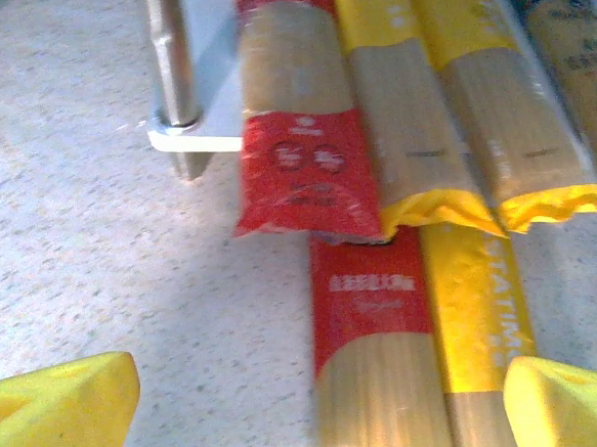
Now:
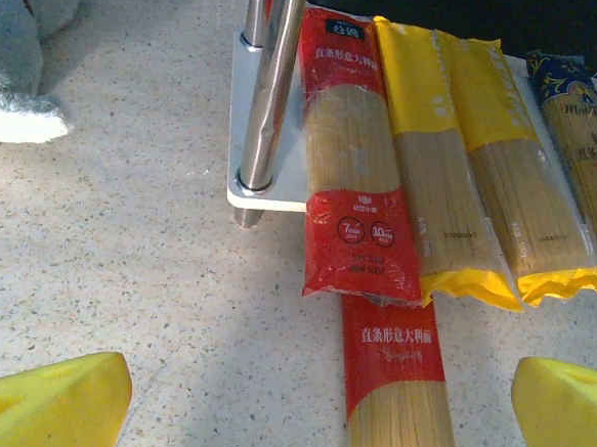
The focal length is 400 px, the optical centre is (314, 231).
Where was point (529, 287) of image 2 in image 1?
[516, 212]
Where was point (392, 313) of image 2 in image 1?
[363, 258]
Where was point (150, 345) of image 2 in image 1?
[76, 316]
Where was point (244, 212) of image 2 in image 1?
[180, 160]
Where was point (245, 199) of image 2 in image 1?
[170, 139]
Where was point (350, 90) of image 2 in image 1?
[288, 6]
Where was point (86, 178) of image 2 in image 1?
[0, 140]
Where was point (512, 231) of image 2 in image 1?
[492, 150]
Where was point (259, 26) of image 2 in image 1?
out of view
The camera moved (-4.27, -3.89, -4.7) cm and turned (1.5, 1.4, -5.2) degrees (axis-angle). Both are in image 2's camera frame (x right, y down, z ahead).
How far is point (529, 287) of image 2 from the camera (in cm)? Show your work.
In image 1: (516, 212)
Lens distortion: small
Corrected for the turn = (516, 212) rotated by (-1.5, -1.4, 5.2) degrees = (504, 240)
Parallax in y = 240 - 287 = -47 px
Pixels from centre = 240 - 231 = 9 px
Depth = (focal length * move down - pixels from centre * move ahead) / parallax = (400 * (-3.89) - 9 * (-4.7)) / (-47) = (-1556 - (-42.3)) / (-47) = -1513.7 / (-47) = 32.2 cm
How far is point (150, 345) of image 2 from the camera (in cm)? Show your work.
In image 1: (76, 316)
Lens distortion: small
Corrected for the turn = (76, 316) rotated by (-1.5, -1.4, 5.2) degrees = (54, 305)
Parallax in x = 54 - 150 = -96 px
Pixels from centre = 54 - 314 = -260 px
Depth = (focal length * move right - pixels from centre * move ahead) / parallax = (400 * (-4.27) - (-260) * (-4.7)) / (-96) = (-1708 - 1222) / (-96) = -2930 / (-96) = 30.5 cm
